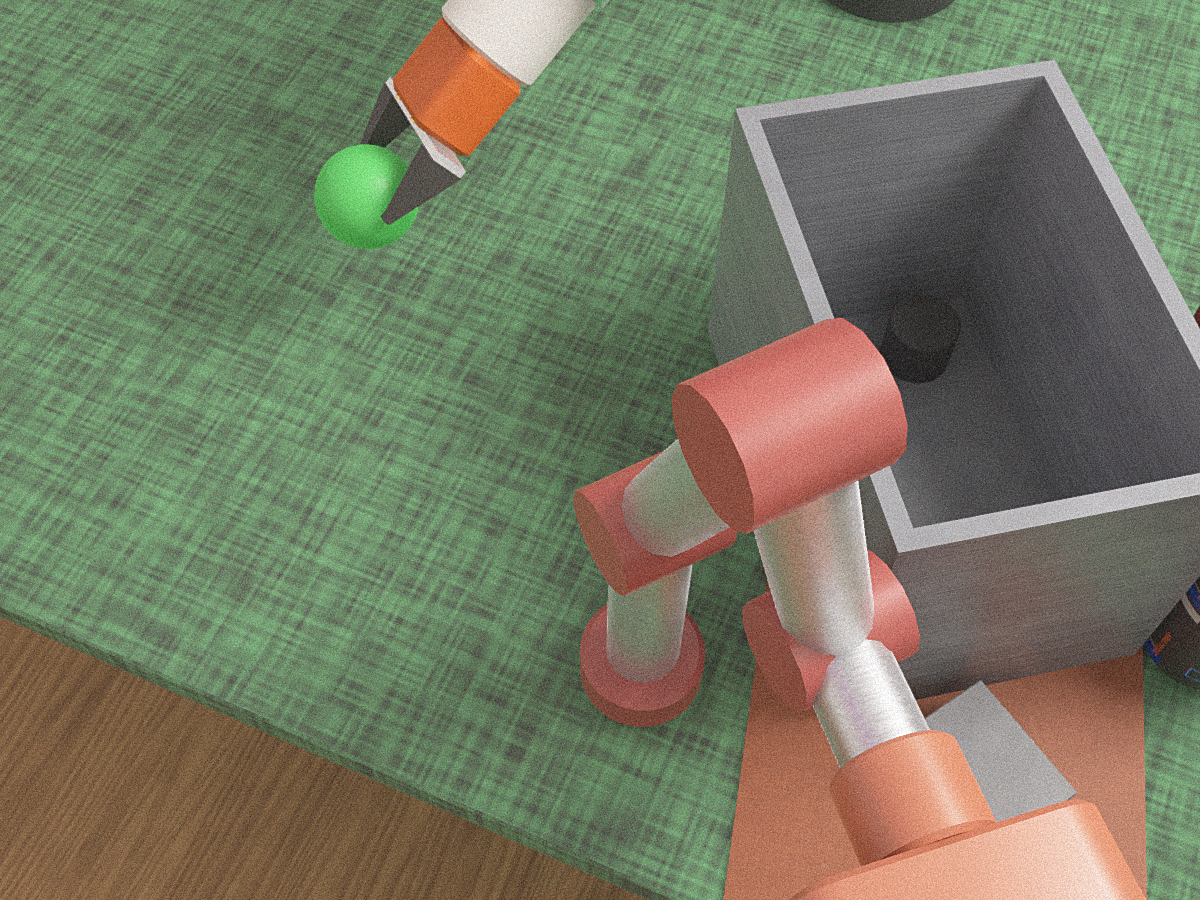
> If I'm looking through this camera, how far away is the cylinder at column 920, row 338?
About 0.970 m
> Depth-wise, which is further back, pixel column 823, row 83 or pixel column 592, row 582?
Pixel column 823, row 83
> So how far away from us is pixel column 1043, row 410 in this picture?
About 0.938 m
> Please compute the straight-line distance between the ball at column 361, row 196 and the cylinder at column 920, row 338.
About 0.385 m
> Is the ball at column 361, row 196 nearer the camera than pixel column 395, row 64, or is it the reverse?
The ball at column 361, row 196
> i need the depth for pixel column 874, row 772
About 0.616 m
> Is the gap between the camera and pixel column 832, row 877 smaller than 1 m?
Yes
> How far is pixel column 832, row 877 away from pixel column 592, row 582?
About 0.359 m
